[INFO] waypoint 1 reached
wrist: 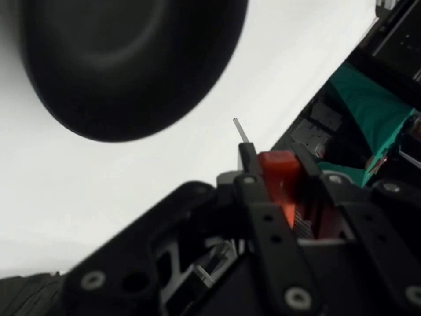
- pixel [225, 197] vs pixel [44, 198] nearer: pixel [225, 197]
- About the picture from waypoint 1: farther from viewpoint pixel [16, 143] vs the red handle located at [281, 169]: pixel [16, 143]
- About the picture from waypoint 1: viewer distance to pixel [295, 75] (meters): 0.527
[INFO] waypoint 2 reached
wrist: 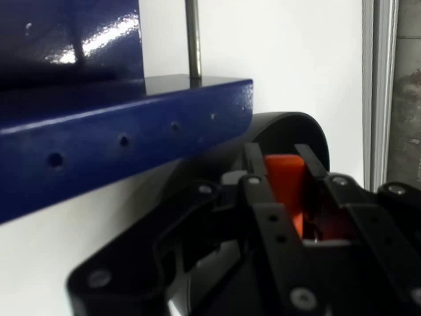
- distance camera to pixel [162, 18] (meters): 0.207
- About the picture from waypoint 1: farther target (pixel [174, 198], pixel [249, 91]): pixel [249, 91]
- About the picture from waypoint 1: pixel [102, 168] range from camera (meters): 0.350
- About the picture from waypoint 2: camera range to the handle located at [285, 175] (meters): 0.142
